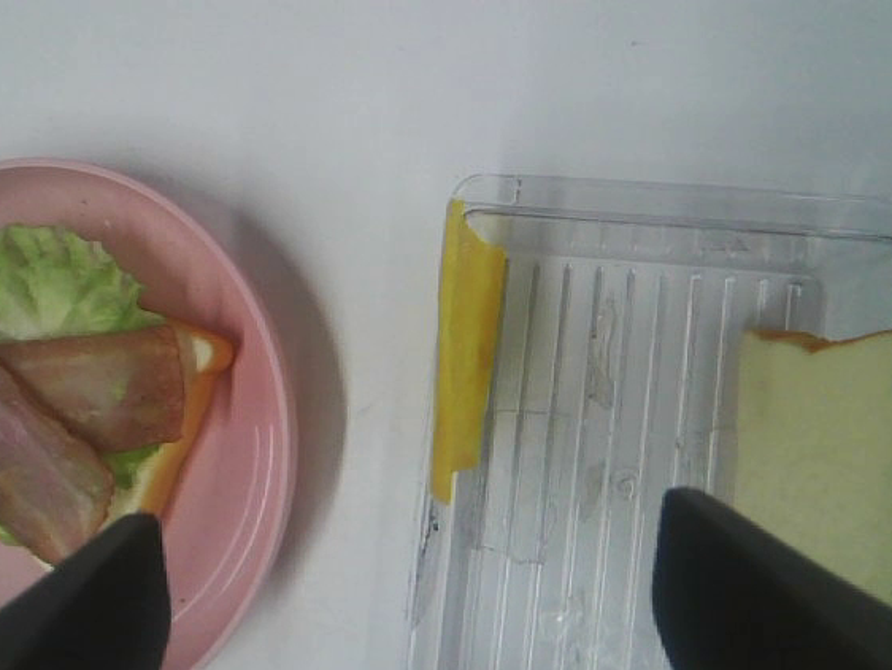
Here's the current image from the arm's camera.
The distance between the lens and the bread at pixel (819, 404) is 22.3 cm.
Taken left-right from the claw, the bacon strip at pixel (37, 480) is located 12.5 cm to the left.
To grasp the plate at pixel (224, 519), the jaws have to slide left.
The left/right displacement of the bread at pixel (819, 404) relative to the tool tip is 12.0 cm to the right.
